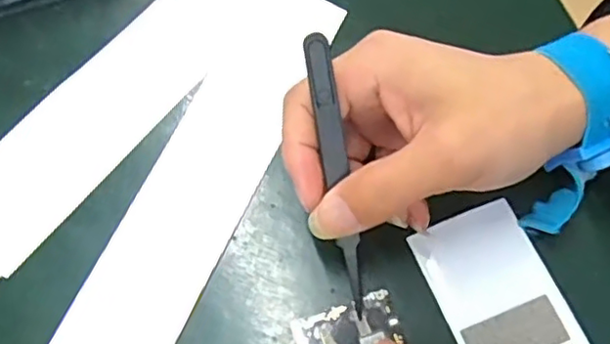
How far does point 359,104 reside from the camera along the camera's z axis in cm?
23.4

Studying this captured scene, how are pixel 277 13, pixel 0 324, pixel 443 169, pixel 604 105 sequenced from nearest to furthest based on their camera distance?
pixel 443 169
pixel 604 105
pixel 0 324
pixel 277 13

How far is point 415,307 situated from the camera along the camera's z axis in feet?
0.871

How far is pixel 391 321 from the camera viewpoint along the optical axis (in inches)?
10.15

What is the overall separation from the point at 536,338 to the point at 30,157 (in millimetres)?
243

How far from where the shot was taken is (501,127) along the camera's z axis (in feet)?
0.714

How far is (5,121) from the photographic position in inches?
12.14

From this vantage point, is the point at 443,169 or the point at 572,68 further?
the point at 572,68

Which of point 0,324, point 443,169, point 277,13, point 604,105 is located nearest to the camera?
point 443,169

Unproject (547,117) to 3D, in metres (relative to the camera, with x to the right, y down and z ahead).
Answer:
(0.087, -0.020, 0.224)

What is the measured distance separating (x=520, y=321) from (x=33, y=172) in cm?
23.0

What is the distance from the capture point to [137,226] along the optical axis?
0.945 ft

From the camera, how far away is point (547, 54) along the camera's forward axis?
24.6 cm

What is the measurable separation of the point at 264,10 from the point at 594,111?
167mm

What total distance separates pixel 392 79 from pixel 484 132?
1.50 inches

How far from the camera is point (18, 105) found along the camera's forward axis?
0.312 m

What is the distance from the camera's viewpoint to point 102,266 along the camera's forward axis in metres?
0.282

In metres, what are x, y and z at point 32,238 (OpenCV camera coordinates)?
(-0.124, 0.030, 0.283)

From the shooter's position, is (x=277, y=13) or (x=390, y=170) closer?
(x=390, y=170)

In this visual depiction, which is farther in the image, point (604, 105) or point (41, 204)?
point (41, 204)

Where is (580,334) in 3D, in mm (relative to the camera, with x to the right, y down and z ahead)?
(112, 66, 255)

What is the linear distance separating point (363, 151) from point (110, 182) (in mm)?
120

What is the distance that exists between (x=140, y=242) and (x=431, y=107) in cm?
14.6
